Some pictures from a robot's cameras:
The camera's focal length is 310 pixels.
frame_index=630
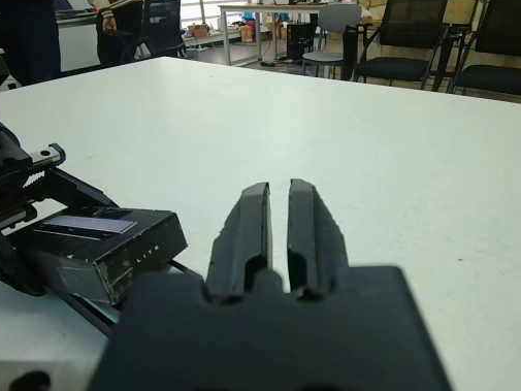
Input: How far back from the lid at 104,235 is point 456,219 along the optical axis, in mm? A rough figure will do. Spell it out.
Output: sixty-five millimetres
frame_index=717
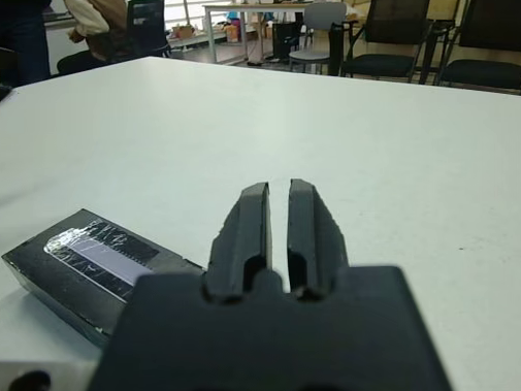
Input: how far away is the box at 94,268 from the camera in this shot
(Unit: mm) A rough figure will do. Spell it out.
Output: one hundred eighty-four millimetres
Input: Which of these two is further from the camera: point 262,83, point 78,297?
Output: point 262,83
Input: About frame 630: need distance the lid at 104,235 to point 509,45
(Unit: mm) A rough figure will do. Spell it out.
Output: two thousand seven hundred forty-four millimetres
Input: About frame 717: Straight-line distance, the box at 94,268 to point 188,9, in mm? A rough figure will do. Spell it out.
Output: five thousand forty-eight millimetres
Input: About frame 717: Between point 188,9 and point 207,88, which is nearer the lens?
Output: point 207,88
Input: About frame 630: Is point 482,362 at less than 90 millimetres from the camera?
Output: no
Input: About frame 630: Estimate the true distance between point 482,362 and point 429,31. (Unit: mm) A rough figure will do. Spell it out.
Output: two thousand seven hundred forty-two millimetres
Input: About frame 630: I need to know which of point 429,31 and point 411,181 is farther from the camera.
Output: point 429,31
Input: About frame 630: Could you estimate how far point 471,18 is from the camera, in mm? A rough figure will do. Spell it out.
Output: two thousand three hundred sixty-four millimetres
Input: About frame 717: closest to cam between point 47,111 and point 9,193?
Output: point 9,193
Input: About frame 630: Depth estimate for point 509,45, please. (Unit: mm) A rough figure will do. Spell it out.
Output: one thousand nine hundred eighty-five millimetres
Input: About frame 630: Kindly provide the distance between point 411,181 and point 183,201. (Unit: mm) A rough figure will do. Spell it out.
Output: two hundred twenty-one millimetres
